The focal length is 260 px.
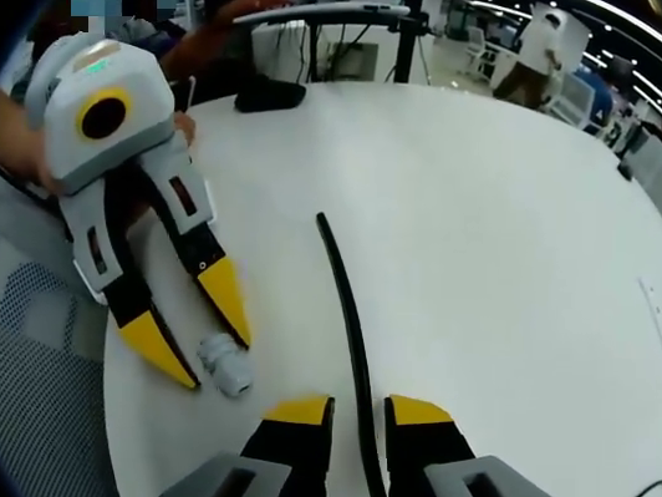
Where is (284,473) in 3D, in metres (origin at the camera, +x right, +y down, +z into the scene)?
(-0.014, 0.060, 0.051)

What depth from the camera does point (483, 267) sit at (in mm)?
172

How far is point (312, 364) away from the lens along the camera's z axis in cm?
13.4

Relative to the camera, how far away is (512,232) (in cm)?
19.4

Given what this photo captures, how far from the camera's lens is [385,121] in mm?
297

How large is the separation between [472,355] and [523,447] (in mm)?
76

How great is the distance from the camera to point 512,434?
10.0cm

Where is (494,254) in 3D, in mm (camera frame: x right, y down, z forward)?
(128, 3, 179)

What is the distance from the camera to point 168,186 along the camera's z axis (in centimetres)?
12.8

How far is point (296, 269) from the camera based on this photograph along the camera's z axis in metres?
0.170

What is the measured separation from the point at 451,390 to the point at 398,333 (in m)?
0.047

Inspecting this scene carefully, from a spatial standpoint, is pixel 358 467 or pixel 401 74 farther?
pixel 401 74

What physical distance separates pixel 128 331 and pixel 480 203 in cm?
28.0

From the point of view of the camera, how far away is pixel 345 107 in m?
0.319

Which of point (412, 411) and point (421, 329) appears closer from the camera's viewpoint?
point (412, 411)

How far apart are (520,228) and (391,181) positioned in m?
0.130

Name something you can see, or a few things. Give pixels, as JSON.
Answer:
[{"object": "black cable", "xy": [340, 284]}, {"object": "grey cable gland", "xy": [228, 366]}]

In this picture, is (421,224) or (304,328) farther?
(421,224)
